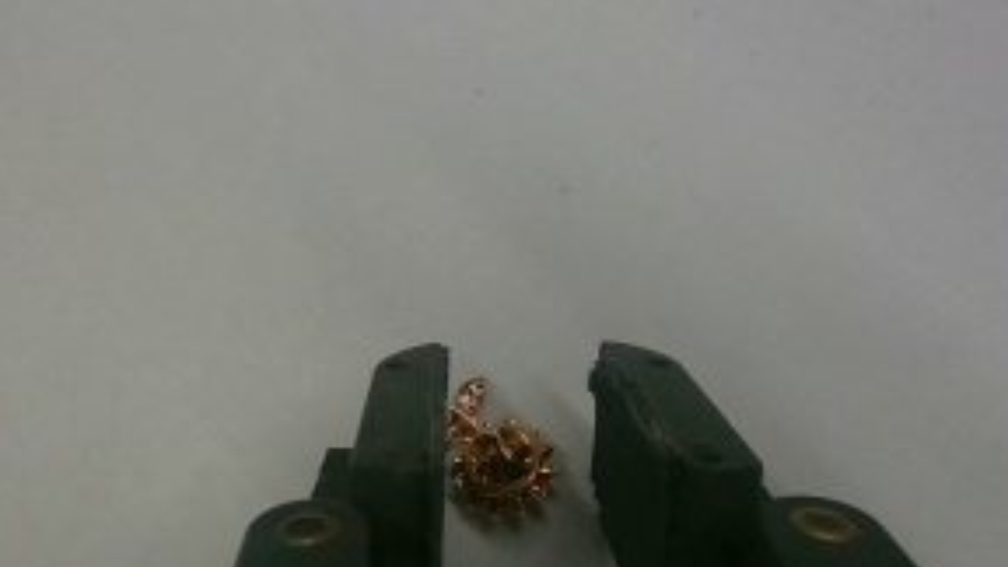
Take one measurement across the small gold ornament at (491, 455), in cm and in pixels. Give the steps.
True size ~ 1.3 cm
Opposite edges: (459, 488), (524, 424)
Size in the image = sqrt((524 - 459)**2 + (488 - 424)**2) = 91 px
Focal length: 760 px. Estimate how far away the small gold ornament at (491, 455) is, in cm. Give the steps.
Distance = focal length * true size / size in the image = 760 * 1.3 / 91 = 10.9 cm
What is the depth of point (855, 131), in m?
0.135
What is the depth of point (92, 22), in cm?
15.1
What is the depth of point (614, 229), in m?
0.129
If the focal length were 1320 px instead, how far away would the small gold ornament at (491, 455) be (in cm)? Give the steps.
Distance = focal length * true size / size in the image = 1320 * 1.3 / 91 = 18.9 cm
